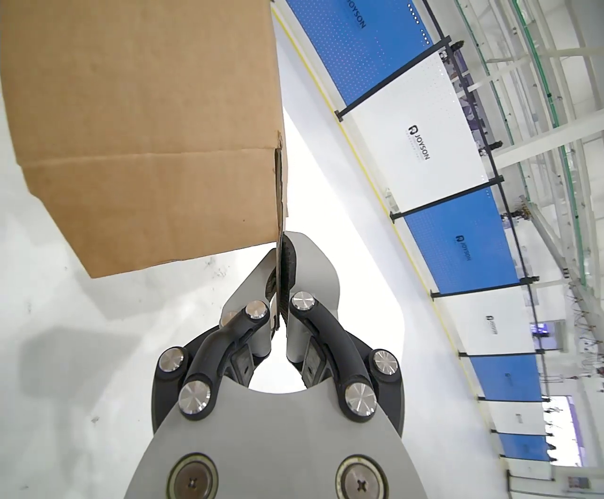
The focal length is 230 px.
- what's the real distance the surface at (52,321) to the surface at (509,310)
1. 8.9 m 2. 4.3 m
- 2
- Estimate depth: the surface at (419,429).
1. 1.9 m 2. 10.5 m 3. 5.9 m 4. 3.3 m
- 1
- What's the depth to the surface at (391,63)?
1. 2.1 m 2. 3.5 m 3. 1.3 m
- 1
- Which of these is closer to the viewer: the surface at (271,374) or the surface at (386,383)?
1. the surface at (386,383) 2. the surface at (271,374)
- 1
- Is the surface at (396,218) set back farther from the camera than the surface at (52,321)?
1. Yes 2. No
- 1
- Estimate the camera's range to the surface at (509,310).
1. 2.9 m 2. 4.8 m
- 1
